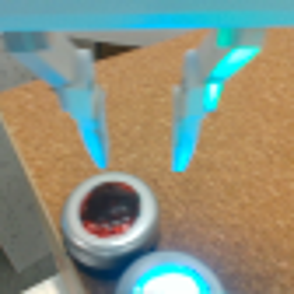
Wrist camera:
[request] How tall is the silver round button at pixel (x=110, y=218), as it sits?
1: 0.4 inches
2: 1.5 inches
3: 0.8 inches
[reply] 2
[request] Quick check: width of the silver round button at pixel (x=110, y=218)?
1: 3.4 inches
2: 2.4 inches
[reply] 2
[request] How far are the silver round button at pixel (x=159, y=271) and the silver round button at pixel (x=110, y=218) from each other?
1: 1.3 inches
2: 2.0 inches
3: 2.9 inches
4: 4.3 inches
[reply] 2
